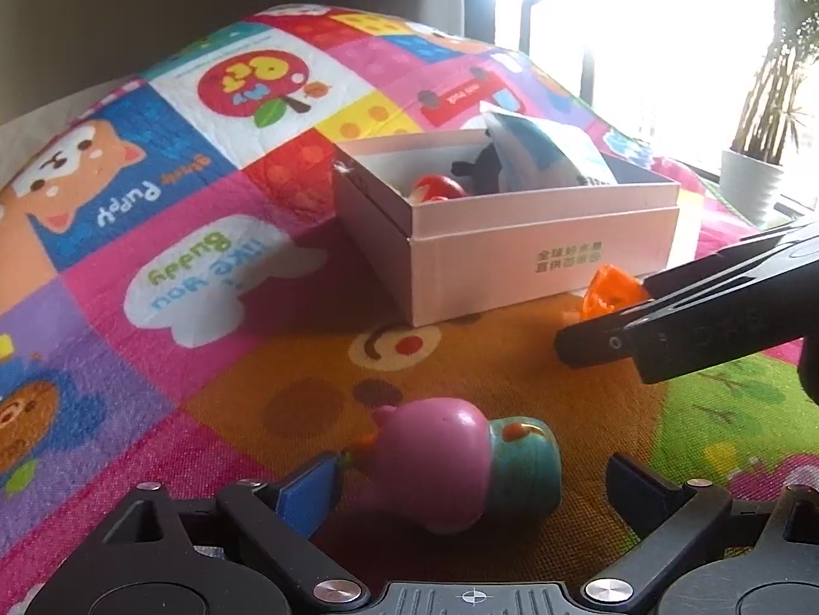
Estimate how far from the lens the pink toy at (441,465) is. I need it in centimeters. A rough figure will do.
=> about 13 centimeters
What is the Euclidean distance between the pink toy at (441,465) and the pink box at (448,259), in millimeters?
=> about 134 millimeters
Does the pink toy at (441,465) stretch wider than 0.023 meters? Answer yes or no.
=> yes
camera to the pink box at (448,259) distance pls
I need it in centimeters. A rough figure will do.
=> about 24 centimeters
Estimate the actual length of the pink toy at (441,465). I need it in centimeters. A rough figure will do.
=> about 6 centimeters
